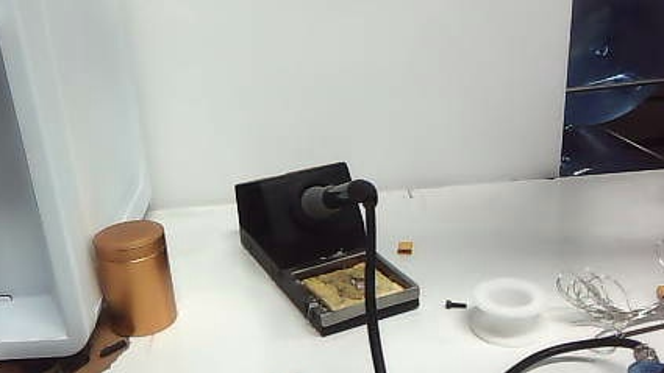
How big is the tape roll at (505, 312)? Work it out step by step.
True size ≈ 4.4 cm
Opposite edges: (498, 344), (512, 278)
Apparent size = √((512 − 498)² + (344 − 278)²) = 67 px
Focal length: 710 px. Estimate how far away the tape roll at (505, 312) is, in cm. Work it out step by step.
Depth = focal length × true size ÷ apparent size = 710 × 4.4 ÷ 67 = 46.6 cm
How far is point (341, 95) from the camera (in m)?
0.642
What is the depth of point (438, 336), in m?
0.444
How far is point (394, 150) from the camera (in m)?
0.664
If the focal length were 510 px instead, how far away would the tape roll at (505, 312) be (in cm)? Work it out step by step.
Depth = focal length × true size ÷ apparent size = 510 × 4.4 ÷ 67 = 33.5 cm
